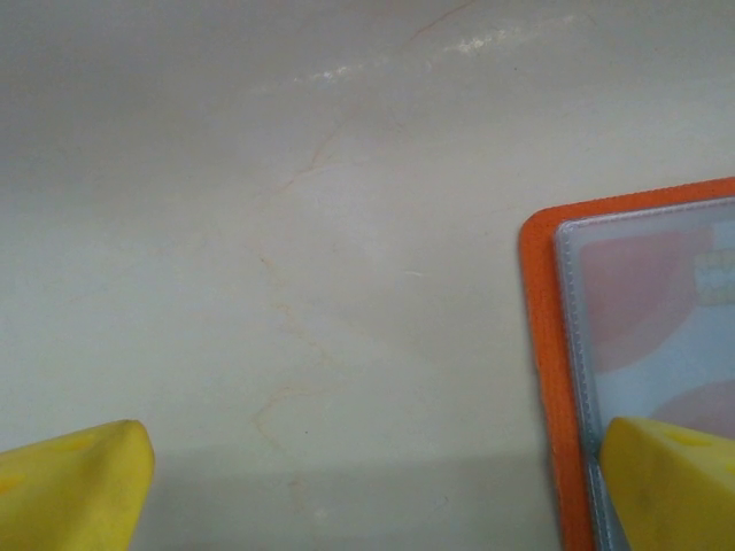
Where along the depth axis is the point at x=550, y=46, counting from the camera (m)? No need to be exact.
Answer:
Depth: 0.10 meters.
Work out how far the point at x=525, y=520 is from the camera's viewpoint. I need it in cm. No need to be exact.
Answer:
Close to 10 centimeters.
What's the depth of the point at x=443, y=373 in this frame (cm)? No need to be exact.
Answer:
The point at x=443, y=373 sits about 11 centimeters away.
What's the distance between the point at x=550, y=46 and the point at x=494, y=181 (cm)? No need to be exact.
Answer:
roughly 3 centimeters
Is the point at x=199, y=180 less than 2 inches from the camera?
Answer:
No.
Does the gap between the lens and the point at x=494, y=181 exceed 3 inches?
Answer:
Yes.
